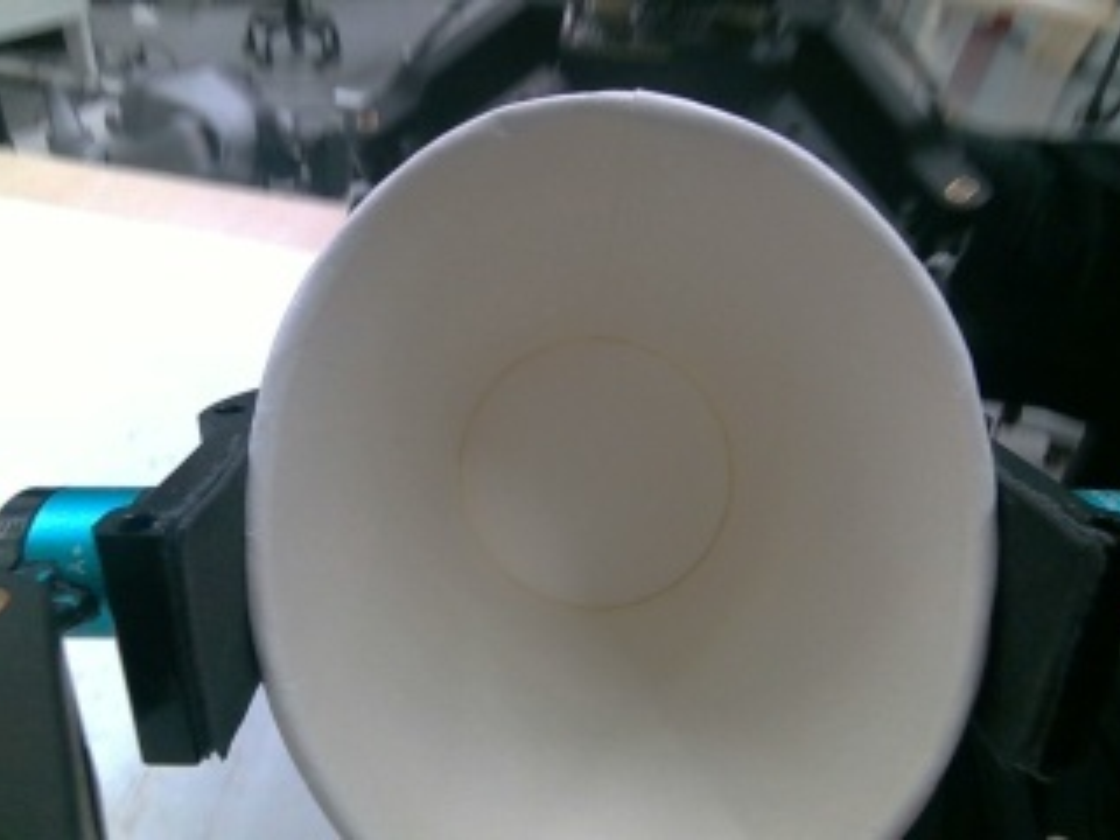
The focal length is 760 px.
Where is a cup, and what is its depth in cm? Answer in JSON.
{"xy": [614, 488], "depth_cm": 10.4}
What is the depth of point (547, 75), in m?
0.168
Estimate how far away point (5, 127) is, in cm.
117.5
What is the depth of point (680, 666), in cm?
9.6
